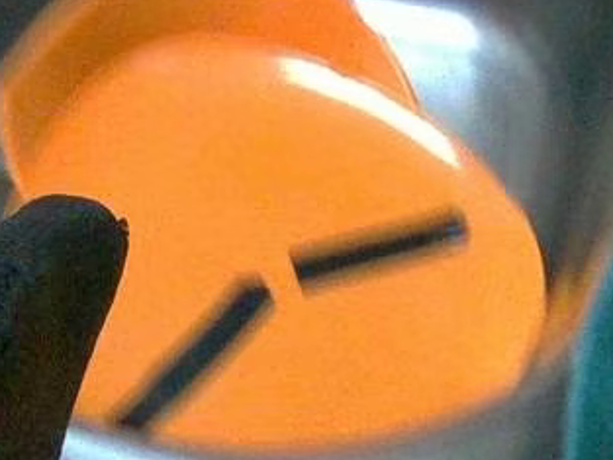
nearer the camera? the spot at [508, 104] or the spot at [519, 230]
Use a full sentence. Between the spot at [519, 230] and the spot at [508, 104], the nearer to the camera turns out to be the spot at [519, 230].
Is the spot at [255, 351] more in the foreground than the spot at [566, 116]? Yes.
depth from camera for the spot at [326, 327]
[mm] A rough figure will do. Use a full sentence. The distance from the camera to the spot at [326, 327] comes out to 336 mm.
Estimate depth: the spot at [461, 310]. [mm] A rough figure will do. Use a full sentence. Along the camera's viewing axis, the spot at [461, 310] is 337 mm out.
